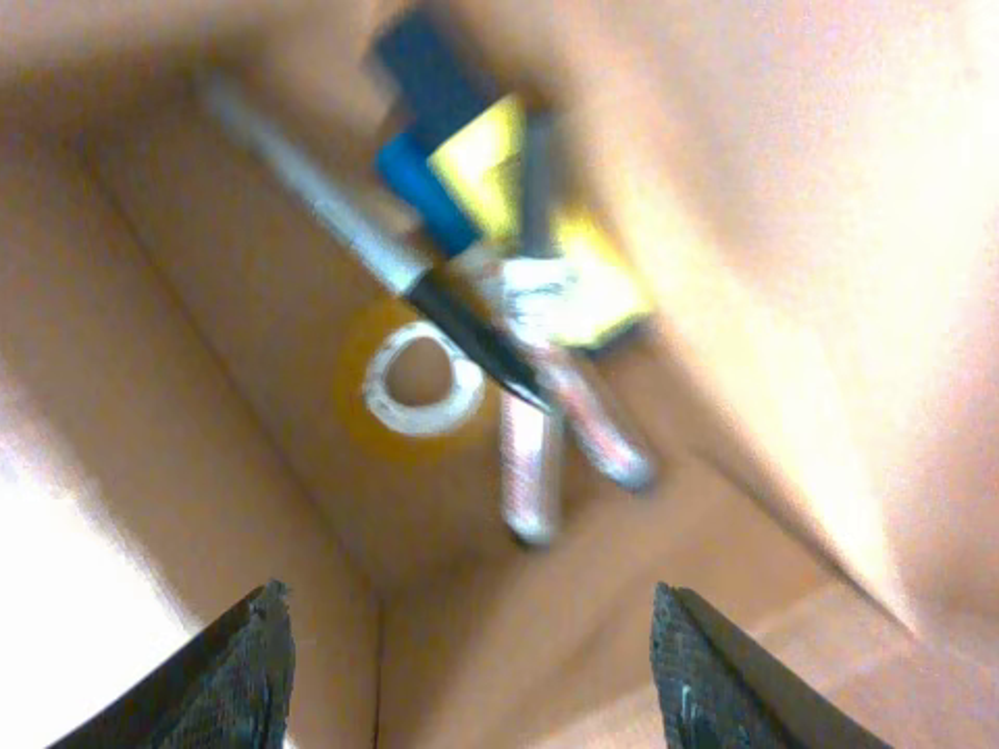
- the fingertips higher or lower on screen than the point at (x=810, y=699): Higher.
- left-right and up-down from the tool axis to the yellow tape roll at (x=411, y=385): Left by 0.023 m and down by 0.029 m.
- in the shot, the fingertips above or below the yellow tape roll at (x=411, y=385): Below.
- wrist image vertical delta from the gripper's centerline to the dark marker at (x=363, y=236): Up by 0.022 m.
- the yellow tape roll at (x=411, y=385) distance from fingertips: 0.141 m.
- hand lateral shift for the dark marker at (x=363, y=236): Left by 0.036 m.
